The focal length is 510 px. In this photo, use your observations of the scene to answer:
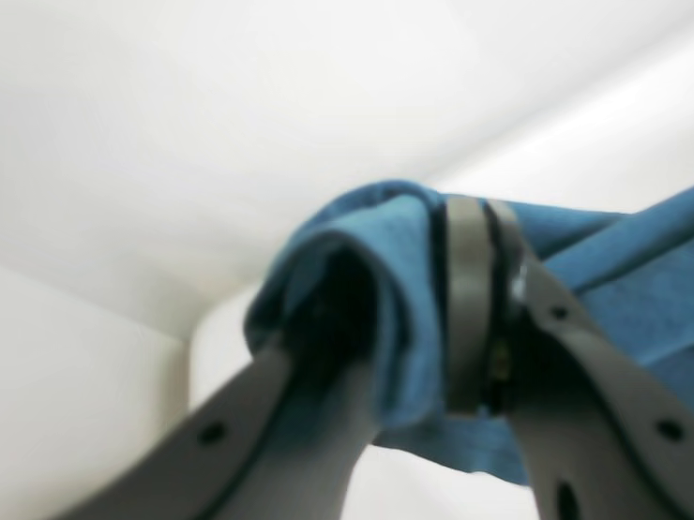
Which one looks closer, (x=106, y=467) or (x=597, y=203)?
(x=597, y=203)

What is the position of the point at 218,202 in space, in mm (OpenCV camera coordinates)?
(-135, -62, 593)

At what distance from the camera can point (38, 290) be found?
64.8 cm

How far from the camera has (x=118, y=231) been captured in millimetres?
609

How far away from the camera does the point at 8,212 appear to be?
1.866ft

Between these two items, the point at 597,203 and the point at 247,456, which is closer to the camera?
the point at 247,456

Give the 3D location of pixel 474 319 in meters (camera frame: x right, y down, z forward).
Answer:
(0.023, 0.011, 0.091)

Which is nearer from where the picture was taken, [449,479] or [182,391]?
[449,479]

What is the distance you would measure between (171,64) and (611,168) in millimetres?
407

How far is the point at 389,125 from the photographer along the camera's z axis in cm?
53.4

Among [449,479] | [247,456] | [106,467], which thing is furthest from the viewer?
[106,467]

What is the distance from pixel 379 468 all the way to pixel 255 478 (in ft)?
1.467

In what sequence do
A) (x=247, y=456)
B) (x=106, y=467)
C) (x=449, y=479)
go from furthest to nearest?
(x=106, y=467)
(x=449, y=479)
(x=247, y=456)

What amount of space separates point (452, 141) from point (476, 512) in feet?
1.235

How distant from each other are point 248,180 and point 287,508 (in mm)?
522

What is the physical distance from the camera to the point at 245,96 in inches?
19.42

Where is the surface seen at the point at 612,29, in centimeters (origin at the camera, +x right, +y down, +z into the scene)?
(26.7, -23.4, 47.4)

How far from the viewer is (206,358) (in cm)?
70.5

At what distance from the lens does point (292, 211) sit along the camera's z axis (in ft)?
2.020

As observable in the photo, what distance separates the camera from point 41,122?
1.635ft

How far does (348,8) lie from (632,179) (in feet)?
0.973

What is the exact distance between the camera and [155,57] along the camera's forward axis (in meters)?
0.460

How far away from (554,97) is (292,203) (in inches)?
12.57
